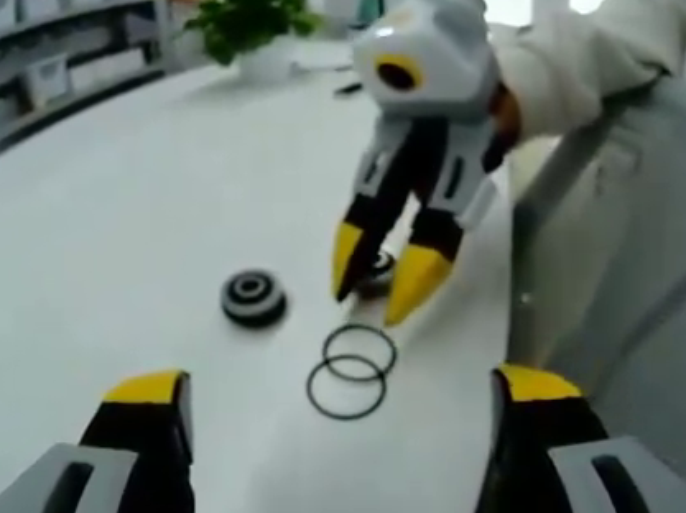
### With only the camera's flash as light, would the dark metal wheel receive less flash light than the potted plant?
no

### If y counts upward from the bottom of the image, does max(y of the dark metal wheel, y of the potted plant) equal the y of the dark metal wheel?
no

